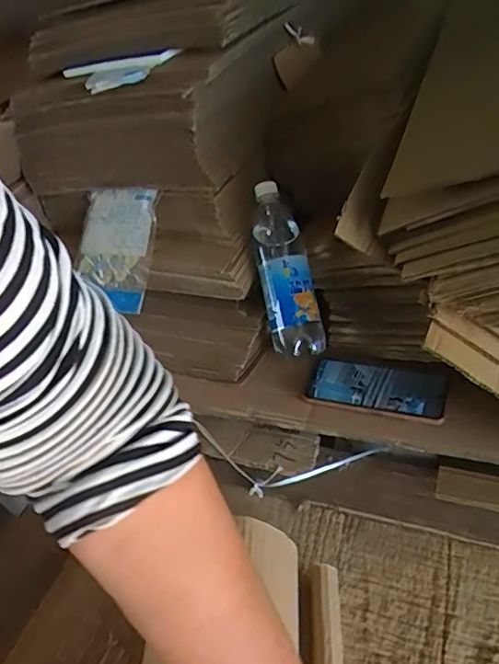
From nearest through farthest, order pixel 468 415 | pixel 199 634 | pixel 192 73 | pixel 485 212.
1. pixel 199 634
2. pixel 485 212
3. pixel 468 415
4. pixel 192 73

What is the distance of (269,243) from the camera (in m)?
0.683

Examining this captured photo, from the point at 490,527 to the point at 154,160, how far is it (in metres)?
0.607

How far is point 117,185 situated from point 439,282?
1.600 ft

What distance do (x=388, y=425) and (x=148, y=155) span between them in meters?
0.478

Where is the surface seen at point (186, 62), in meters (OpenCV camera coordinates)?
(-0.082, -0.351, 0.689)

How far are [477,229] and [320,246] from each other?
0.241m

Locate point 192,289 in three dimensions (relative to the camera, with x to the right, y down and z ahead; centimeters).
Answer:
(-7.5, -5.7, 70.5)

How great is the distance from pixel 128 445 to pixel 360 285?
0.449m

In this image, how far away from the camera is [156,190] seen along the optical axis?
72.2 centimetres

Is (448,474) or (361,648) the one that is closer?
(361,648)

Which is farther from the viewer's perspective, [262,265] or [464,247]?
[262,265]

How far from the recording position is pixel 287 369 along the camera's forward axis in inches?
27.38

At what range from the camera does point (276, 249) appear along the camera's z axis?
675 millimetres

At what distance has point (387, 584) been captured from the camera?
51.7cm

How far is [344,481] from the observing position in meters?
0.609

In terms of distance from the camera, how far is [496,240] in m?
0.437

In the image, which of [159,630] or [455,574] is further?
[455,574]

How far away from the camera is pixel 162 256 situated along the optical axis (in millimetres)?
726

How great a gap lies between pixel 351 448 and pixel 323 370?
3.97 inches

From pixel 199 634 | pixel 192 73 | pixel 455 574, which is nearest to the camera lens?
pixel 199 634

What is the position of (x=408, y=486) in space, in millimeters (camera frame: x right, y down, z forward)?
(179, 175, 600)

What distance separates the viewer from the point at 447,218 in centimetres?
47.1
